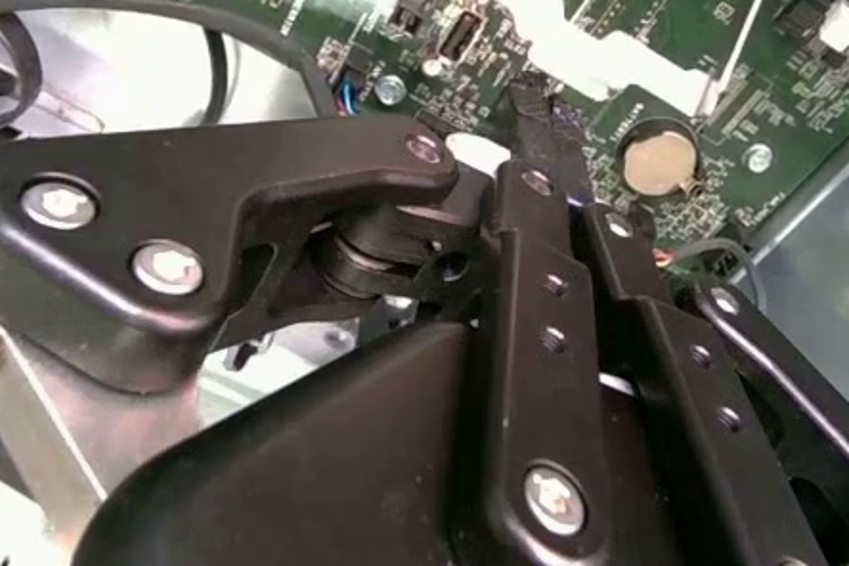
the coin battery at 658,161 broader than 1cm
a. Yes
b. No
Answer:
a
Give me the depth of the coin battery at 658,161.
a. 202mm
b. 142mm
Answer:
a
